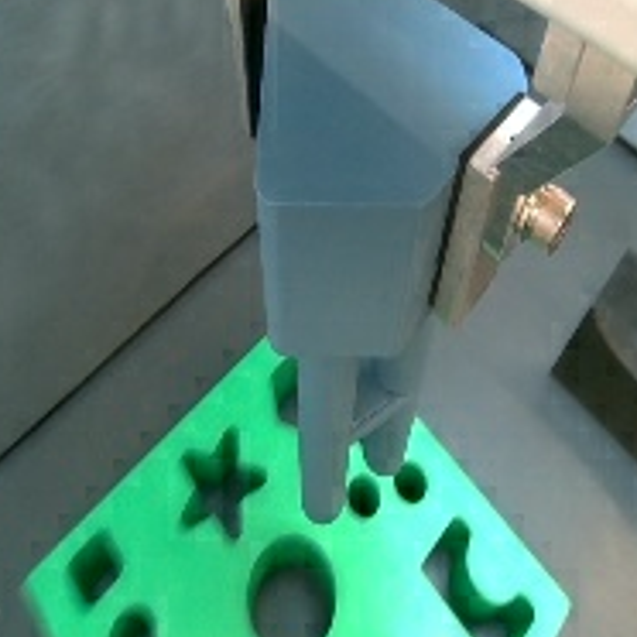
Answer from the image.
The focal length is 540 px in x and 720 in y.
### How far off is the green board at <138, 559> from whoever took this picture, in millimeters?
319

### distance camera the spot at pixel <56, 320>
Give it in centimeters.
39.9

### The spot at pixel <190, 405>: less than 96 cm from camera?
Yes

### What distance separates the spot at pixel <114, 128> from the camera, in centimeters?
40.7

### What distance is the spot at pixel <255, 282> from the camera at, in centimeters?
46.4

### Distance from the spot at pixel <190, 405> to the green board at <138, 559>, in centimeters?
11.1

